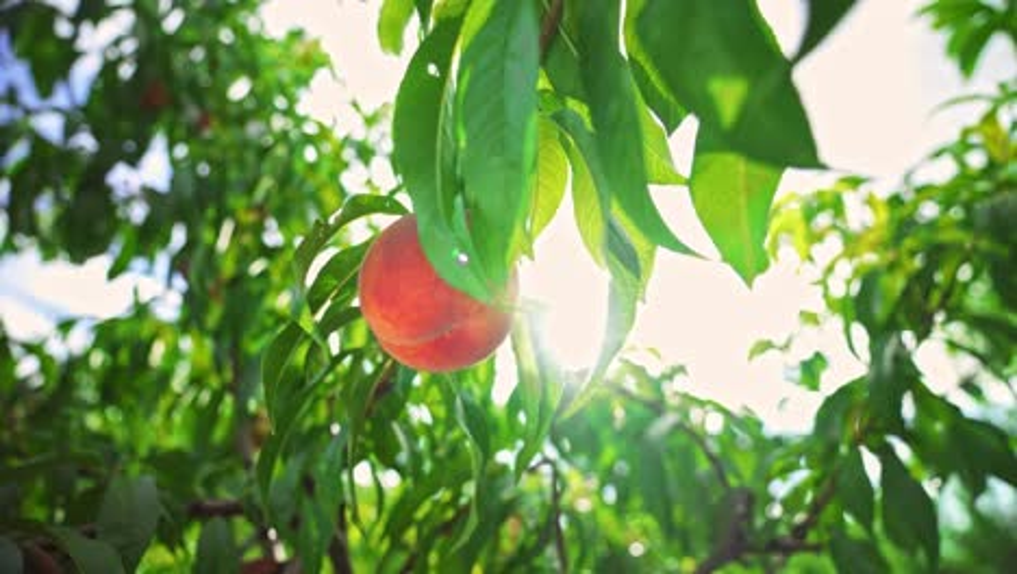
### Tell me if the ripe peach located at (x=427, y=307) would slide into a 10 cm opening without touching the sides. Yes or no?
Yes

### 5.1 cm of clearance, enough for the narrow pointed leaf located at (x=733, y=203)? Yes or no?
Yes

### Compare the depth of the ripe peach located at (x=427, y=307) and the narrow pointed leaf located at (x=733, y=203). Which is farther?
It would be the ripe peach.

